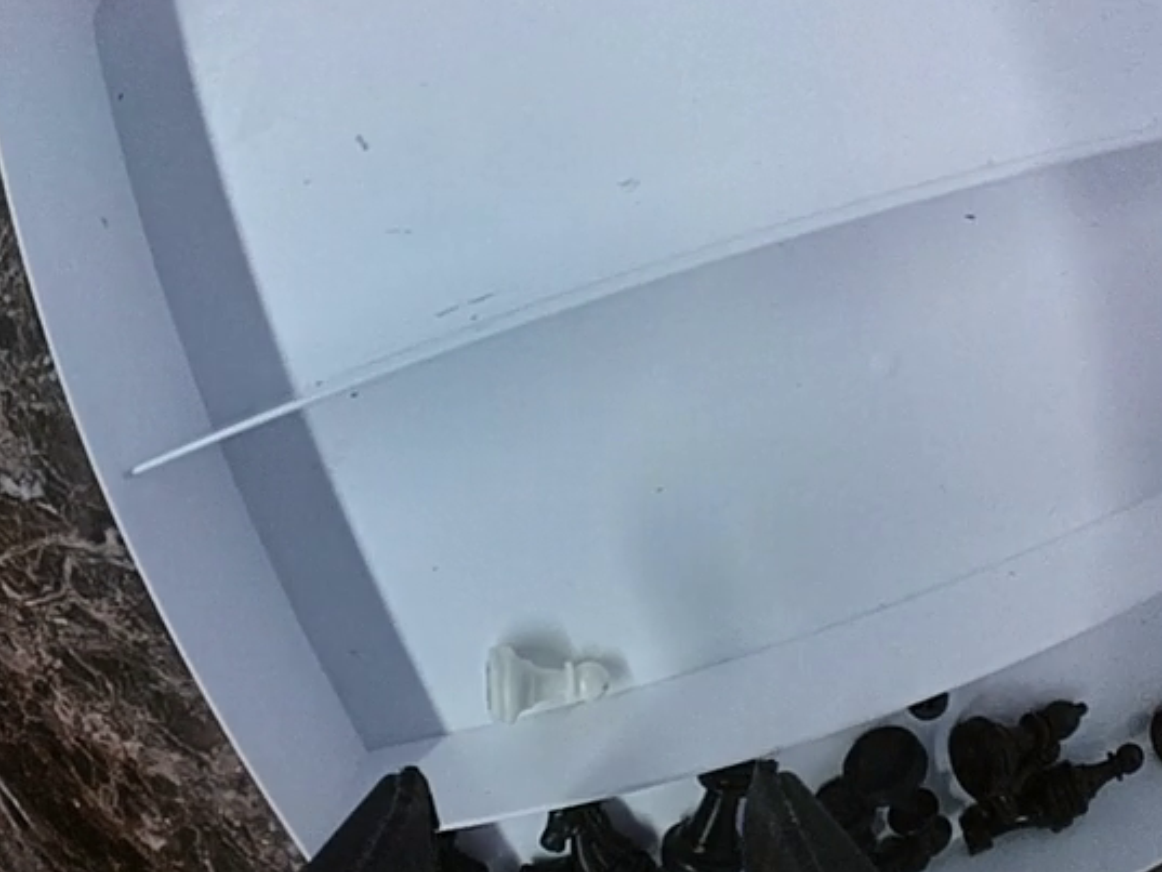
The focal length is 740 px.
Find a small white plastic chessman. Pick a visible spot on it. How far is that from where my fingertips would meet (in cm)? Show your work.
Where the fingertips would meet: at (589, 810), depth ≈ 9.4 cm
Small white plastic chessman: at (522, 686), depth ≈ 14.2 cm
Forward = object depth − fingertip depth = 14.2 − 9.4 = 4.8 cm
Right of the fingertips ≈ -1.3 cm
Down from the fingertips ≈ -0.1 cm
Straight-line distance = √(forward² + right² + down²) = √(4.8² + (-1.3)² + (-0.1)²) = 5.0 cm
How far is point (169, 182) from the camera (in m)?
0.13
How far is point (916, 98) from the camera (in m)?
0.12
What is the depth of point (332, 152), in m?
0.12
